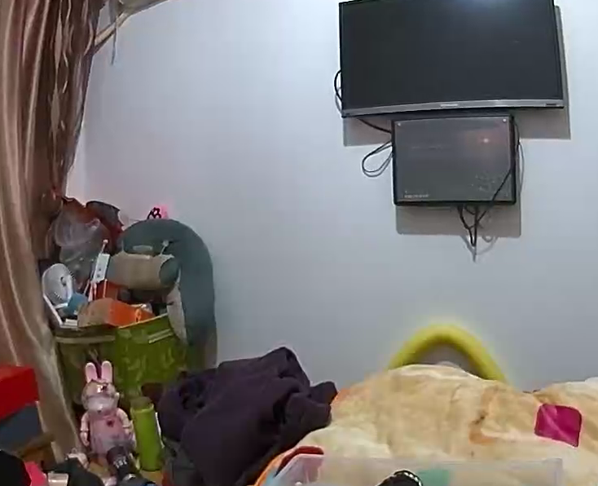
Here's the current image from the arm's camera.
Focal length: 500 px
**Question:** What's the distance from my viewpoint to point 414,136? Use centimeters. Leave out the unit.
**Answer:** 158.7

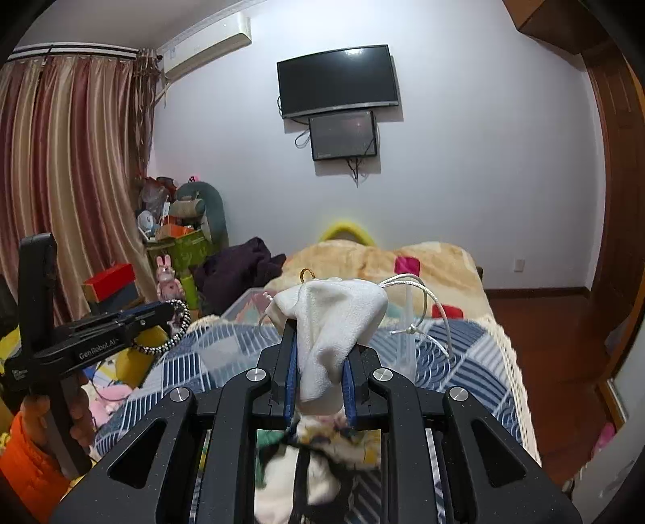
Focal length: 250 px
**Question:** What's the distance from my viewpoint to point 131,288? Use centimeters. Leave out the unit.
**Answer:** 99.9

